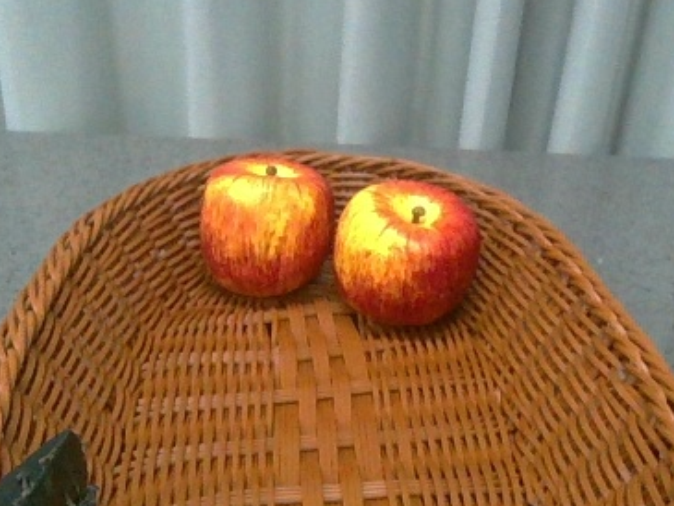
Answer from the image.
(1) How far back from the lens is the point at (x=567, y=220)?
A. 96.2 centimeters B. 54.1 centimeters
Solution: B.
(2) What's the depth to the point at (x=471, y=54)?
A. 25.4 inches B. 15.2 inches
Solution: A.
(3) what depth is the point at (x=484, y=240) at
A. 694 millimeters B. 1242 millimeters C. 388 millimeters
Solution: C.
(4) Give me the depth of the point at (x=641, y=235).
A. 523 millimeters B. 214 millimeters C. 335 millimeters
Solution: A.
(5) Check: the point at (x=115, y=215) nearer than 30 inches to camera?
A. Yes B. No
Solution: A.
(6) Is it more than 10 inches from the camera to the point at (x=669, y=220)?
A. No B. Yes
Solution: B.
